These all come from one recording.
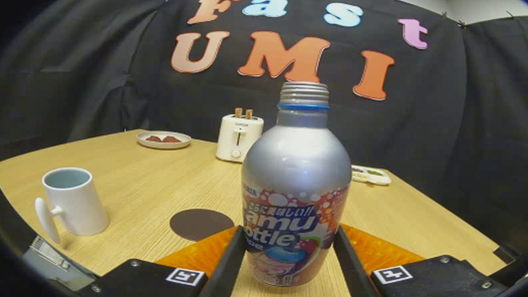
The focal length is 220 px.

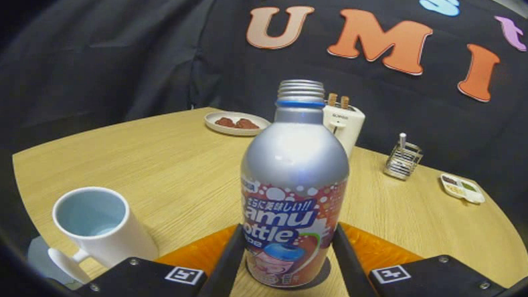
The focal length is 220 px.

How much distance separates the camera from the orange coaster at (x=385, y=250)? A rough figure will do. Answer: Approximately 10 centimetres.
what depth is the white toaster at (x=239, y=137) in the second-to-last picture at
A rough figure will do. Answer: Approximately 63 centimetres.
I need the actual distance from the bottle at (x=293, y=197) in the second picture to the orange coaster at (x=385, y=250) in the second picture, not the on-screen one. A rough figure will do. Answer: Approximately 7 centimetres.
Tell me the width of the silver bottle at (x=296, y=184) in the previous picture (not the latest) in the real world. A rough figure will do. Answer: Approximately 6 centimetres.
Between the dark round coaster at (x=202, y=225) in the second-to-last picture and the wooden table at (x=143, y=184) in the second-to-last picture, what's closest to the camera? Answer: The dark round coaster.
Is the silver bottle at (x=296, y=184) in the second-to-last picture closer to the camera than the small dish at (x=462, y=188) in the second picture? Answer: Yes.
